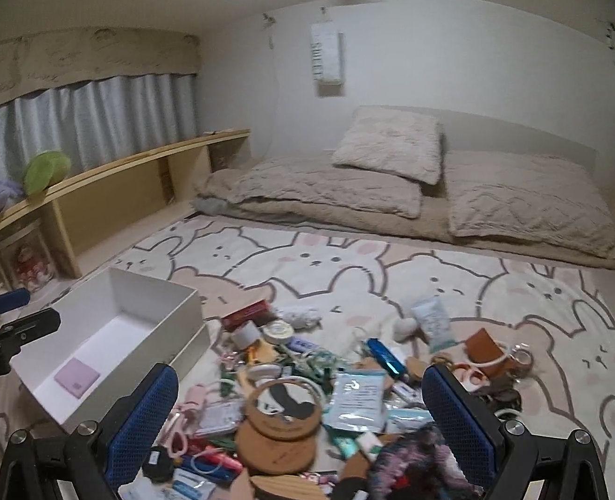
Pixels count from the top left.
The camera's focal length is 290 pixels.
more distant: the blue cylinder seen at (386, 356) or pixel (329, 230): pixel (329, 230)
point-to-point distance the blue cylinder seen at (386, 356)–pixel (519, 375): 23 centimeters
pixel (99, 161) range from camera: 93 centimeters
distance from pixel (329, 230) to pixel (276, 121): 75 centimeters
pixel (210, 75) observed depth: 131 centimeters
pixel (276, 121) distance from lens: 133 centimeters
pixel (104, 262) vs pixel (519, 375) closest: pixel (519, 375)
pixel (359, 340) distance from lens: 47 centimeters
